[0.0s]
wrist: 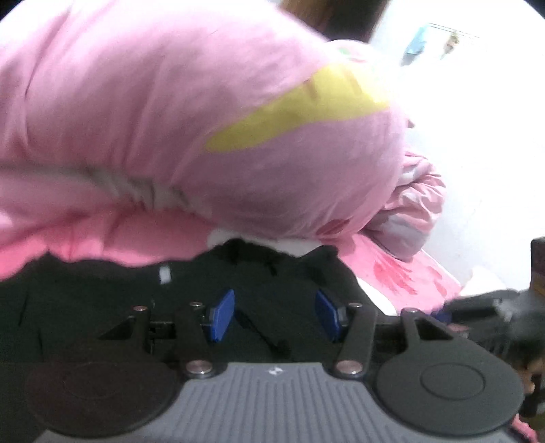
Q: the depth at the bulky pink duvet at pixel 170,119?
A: 6 in
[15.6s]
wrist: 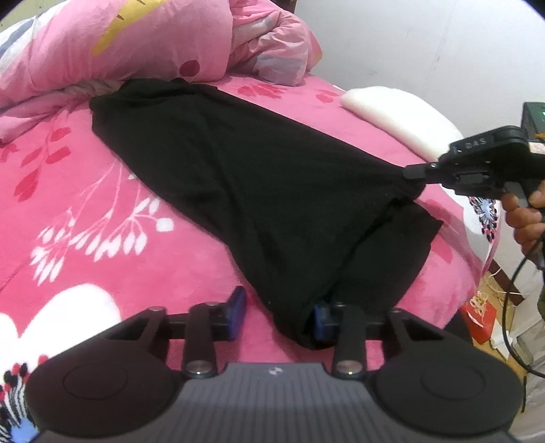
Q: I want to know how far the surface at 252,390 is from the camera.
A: 2 in
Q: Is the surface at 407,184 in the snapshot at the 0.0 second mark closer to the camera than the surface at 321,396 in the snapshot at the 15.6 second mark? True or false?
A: false
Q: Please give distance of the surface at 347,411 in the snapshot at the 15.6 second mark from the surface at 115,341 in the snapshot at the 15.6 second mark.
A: 3 in
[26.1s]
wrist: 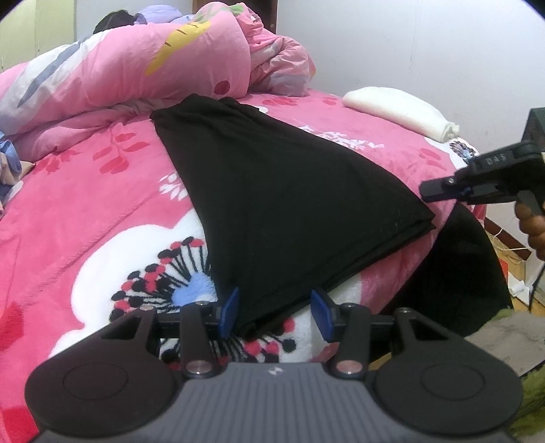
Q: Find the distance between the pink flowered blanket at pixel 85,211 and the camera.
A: 9 in
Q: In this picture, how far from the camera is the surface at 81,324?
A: 5 in
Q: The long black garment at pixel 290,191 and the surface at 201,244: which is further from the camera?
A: the long black garment at pixel 290,191
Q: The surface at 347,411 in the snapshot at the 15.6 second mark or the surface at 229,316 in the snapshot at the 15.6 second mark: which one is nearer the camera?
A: the surface at 347,411 in the snapshot at the 15.6 second mark
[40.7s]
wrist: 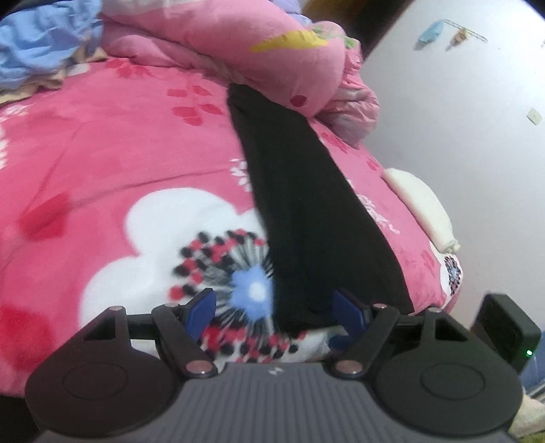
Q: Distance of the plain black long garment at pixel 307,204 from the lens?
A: 13 in
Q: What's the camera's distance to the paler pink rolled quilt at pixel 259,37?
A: 18 in
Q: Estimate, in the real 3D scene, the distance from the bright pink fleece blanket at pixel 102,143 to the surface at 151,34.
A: 16 in
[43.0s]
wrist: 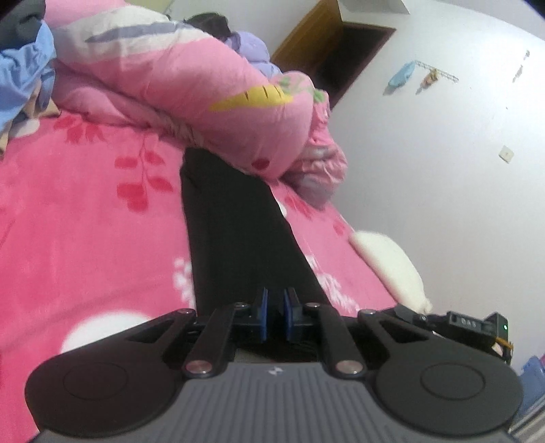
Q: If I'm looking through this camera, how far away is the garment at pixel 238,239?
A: 15 in
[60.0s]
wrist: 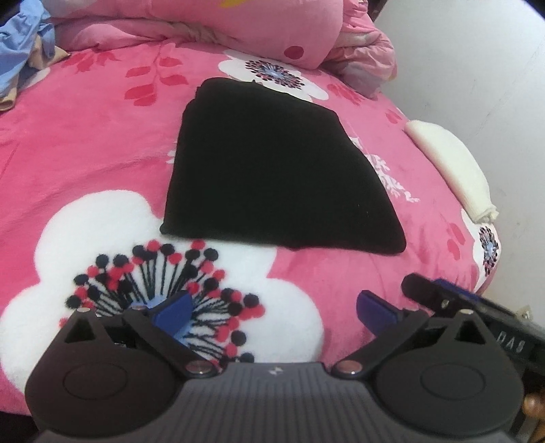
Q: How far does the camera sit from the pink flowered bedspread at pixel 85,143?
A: 8 in
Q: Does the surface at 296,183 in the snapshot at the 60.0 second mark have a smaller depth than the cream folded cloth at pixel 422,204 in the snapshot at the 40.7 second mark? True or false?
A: true
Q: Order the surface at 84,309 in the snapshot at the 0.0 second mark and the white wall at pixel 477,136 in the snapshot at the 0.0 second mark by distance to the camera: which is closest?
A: the surface at 84,309 in the snapshot at the 0.0 second mark
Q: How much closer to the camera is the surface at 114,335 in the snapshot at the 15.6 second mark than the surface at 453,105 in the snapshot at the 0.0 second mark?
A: 35 in
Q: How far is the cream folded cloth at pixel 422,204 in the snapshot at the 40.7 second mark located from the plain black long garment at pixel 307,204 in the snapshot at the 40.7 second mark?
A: 19 in
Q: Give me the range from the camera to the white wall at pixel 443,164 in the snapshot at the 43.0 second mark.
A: 50 in
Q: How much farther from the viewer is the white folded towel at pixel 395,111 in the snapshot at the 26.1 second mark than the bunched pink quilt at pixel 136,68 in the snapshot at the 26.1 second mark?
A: 4 in
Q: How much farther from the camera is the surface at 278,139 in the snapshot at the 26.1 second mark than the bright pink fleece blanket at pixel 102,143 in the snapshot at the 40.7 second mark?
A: 5 in
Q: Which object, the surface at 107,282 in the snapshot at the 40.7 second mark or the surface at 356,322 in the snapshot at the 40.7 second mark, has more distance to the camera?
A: the surface at 107,282 in the snapshot at the 40.7 second mark
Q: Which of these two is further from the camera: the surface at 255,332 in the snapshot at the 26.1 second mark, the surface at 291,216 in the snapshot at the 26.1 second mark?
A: the surface at 291,216 in the snapshot at the 26.1 second mark
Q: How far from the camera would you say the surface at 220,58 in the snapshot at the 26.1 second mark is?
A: 20 in
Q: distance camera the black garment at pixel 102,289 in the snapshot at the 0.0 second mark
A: 6 in
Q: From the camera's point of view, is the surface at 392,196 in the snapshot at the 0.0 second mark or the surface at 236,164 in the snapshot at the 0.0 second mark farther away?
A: the surface at 392,196 in the snapshot at the 0.0 second mark
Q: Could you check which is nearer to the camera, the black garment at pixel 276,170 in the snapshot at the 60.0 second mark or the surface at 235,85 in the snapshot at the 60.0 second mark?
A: the black garment at pixel 276,170 in the snapshot at the 60.0 second mark
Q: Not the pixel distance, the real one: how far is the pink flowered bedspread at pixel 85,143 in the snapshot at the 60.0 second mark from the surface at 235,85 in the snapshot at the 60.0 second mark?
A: 9 in
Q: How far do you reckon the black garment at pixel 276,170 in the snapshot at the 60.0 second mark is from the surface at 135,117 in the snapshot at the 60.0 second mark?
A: 7 in
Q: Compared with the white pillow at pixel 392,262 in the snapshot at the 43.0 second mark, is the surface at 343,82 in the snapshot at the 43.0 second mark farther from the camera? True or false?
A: true
